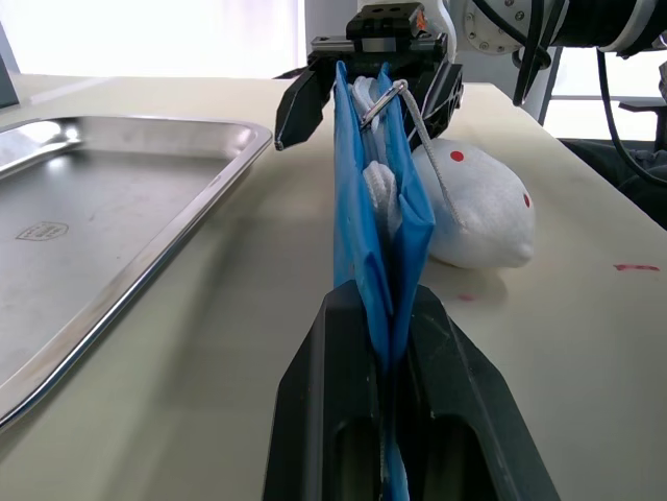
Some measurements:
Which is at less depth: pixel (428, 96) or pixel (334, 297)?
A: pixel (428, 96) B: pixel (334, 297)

B

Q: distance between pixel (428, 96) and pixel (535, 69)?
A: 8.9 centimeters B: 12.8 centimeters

B

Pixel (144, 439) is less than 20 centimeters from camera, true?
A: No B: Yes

B

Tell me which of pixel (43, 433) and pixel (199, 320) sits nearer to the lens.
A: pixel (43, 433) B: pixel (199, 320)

A

